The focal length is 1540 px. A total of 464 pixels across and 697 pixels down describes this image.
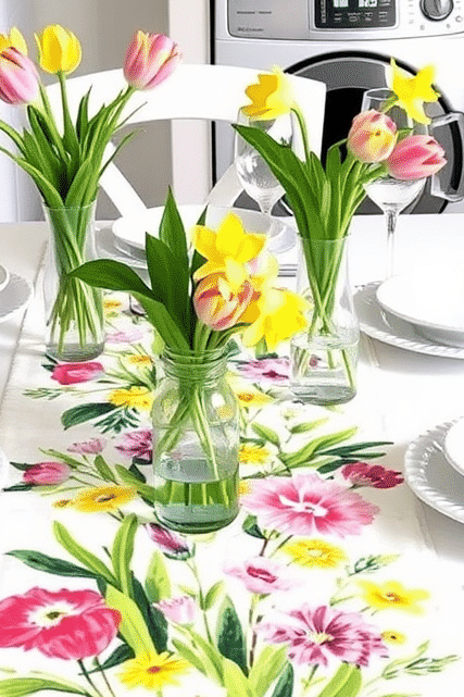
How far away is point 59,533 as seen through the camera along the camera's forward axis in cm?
119

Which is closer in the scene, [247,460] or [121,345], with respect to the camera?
[247,460]

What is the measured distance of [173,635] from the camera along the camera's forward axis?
1.05 meters

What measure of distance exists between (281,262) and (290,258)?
3 centimetres

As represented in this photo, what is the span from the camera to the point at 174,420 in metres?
1.17

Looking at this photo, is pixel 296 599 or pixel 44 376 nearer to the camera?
pixel 296 599

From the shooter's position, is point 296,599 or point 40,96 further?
point 40,96

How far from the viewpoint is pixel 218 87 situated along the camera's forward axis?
7.53 feet

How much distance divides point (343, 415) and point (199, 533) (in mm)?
265

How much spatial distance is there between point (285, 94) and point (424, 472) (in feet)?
1.22

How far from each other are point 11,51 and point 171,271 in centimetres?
38

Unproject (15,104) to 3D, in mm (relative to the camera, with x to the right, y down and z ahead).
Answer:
(-206, -231, 1448)

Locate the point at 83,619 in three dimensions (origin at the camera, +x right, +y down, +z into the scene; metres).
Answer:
(-0.10, 0.18, 1.07)

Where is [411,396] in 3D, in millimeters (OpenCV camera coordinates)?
(168, 44, 1459)

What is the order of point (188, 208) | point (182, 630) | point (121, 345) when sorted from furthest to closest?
1. point (188, 208)
2. point (121, 345)
3. point (182, 630)

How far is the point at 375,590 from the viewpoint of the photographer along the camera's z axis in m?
1.11

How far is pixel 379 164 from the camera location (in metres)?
1.38

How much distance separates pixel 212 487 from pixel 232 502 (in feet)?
0.07

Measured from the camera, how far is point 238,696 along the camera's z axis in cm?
97

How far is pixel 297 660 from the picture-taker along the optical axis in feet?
3.33

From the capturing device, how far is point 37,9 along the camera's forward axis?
150 inches

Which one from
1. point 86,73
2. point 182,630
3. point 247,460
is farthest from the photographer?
point 86,73

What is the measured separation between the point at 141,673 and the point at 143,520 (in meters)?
0.22
